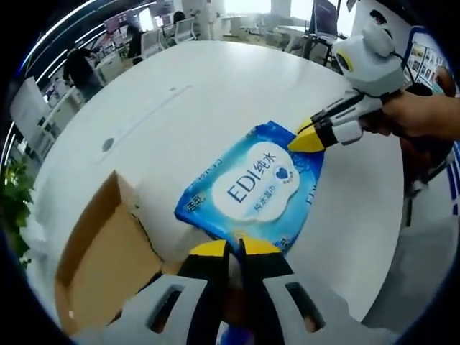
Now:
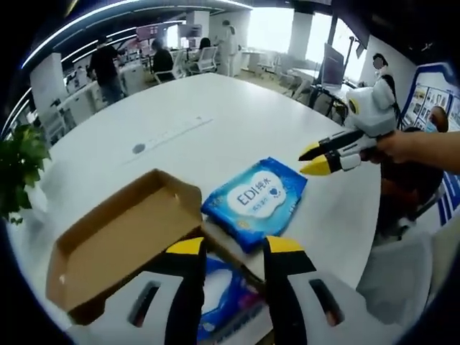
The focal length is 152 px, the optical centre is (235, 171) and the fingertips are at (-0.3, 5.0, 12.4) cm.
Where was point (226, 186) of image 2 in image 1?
[209, 174]
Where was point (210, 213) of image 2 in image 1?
[189, 221]
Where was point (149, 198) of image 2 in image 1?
[117, 211]
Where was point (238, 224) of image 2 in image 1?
[234, 236]
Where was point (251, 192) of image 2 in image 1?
[248, 178]
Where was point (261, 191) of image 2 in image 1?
[263, 175]
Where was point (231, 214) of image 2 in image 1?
[220, 221]
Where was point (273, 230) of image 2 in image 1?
[288, 236]
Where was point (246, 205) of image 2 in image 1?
[244, 202]
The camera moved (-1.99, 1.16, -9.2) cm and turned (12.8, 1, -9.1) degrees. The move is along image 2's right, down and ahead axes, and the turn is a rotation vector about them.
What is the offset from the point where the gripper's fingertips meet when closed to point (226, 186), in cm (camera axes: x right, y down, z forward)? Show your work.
Match in image 1: (209, 174)
Lens distortion: small
Without the rotation = (209, 174) rotated by (-12.8, -1, 9.1) degrees = (203, 204)
Shift in x = 203 − 226 = -23 px
Pixels from centre = 203 − 235 = -32 px
Depth = (focal length × move right − pixels from centre × move ahead) / shift = (152 × (-1.99) − (-32) × (-9.2)) / (-23) = (-302.48 − 294.4) / (-23) = -596.88 / (-23) = 26.0 cm
Right of the camera = (x − centre x) × depth / focal length = (226 − 235) × 26.0 / 152 = -1.5 cm
Down from the camera = (y − centre y) × depth / focal length = (186 − 171) × 26.0 / 152 = 2.6 cm
From the fingertips = (right, down, depth) − fingertips = (-1.5, 2.6, 26.0) − (-0.3, 5.0, 12.4) = (-1.2, -2.4, 13.6) cm
Would the fingertips close on that exact spot? no
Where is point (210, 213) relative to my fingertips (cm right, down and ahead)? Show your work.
Match in image 1: (189, 221)
Lens distortion: small
Without the rotation = (189, 221) rotated by (-12.8, -1, 9.1) degrees = (170, 253)
Shift in x = 170 − 210 = -40 px
Pixels from centre = 170 − 235 = -65 px
Depth = (focal length × move right − pixels from centre × move ahead) / shift = (152 × (-1.99) − (-65) × (-9.2)) / (-40) = (-302.48 − 598) / (-40) = -900.48 / (-40) = 22.5 cm
Right of the camera ≈ -3.8 cm
Down from the camera ≈ 6.4 cm
From the fingertips = (right, down, depth) − fingertips = (-3.8, 6.4, 22.5) − (-0.3, 5.0, 12.4) = (-3.5, 1.4, 10.1) cm
Would the fingertips close on that exact spot? no
